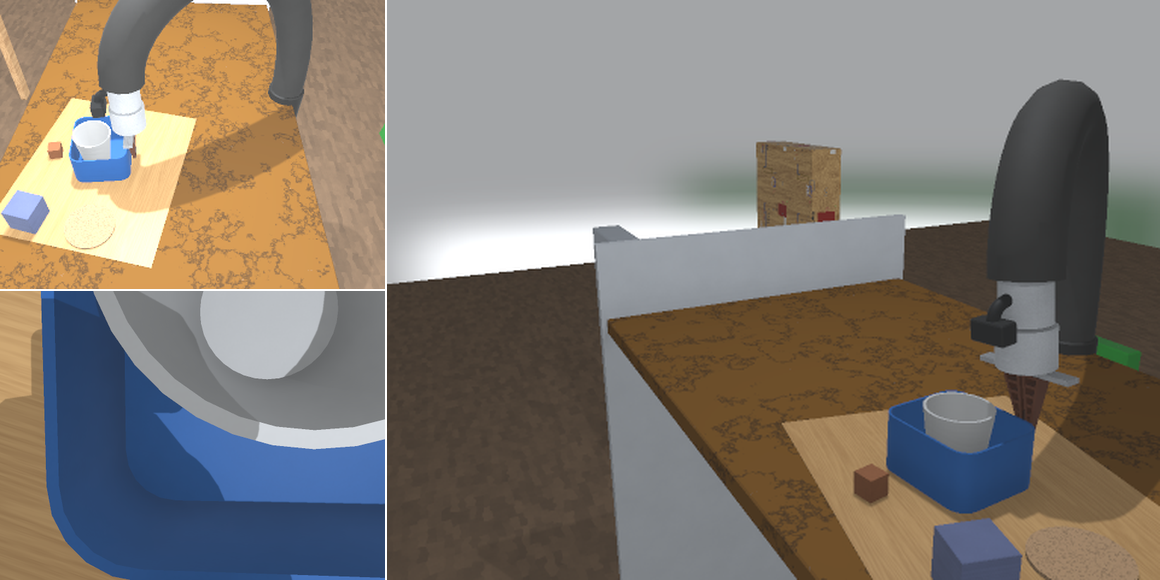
depth of the cup near (276, 335)
Measure in meters. Number only. 0.145
Say whether the surface at (61, 502) sits closer to the lens than the surface at (137, 372) does. yes
Along the viewing direction, how far away is the bin near (203, 477)? Measure in meters. Number only. 0.155
What's the z-distance of the surface at (244, 368) from the camera? Measure in meters. Number only. 0.146
Camera-to-surface at (291, 318) range? Measure in meters. Number only. 0.144
